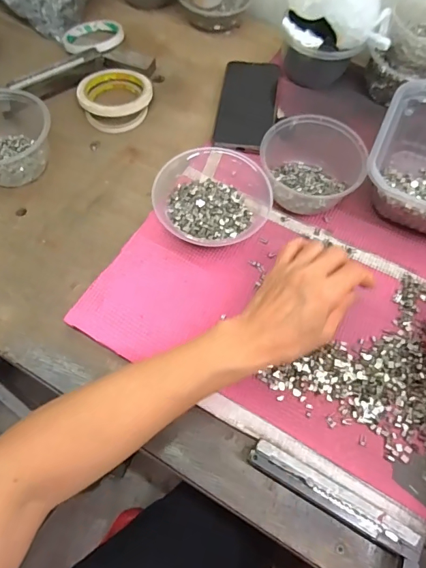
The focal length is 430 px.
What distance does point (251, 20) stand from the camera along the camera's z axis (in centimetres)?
66.6

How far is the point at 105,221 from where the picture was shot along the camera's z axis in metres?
0.497

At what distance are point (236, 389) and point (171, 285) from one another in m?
0.129

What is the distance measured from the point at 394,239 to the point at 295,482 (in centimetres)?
29.1

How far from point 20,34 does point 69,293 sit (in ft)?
1.305

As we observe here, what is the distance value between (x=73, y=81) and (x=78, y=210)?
0.202 meters

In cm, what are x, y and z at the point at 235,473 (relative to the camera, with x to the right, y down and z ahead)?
(2.0, 17.2, 38.5)

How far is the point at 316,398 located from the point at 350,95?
0.422 metres

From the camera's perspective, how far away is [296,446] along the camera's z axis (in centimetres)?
38.6

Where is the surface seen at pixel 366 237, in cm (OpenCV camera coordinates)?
(17.5, -5.3, 48.7)

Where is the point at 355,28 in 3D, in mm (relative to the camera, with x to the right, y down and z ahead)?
(168, -301, 503)

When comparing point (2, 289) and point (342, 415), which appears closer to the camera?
point (342, 415)

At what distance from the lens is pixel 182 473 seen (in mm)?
381

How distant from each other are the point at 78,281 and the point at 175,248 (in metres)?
0.111

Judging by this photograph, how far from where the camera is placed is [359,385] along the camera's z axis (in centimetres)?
40.6

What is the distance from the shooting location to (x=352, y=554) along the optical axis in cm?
35.9

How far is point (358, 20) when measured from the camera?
50.5cm

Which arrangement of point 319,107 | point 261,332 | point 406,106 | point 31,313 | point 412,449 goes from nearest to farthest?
1. point 261,332
2. point 412,449
3. point 31,313
4. point 406,106
5. point 319,107

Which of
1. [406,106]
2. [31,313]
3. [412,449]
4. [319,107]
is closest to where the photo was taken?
[412,449]

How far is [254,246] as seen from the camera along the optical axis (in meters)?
0.475

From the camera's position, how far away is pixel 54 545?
0.936 m

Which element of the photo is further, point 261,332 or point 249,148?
point 249,148

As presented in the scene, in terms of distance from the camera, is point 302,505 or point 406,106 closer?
point 302,505
